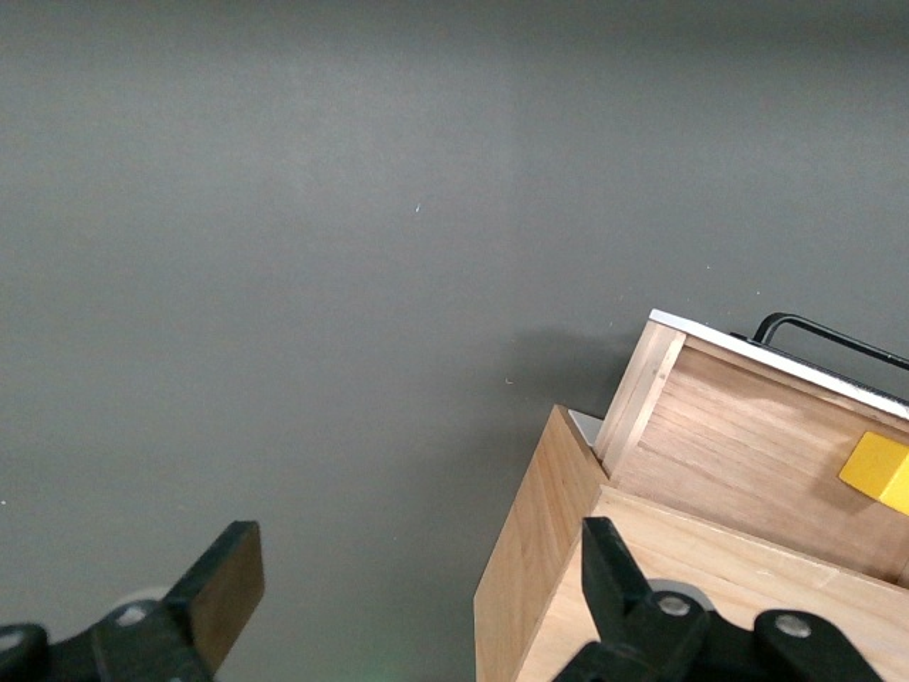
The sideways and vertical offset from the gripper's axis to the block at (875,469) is 349 millimetres right and 62 millimetres down.
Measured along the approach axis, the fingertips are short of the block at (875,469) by 276 millimetres.
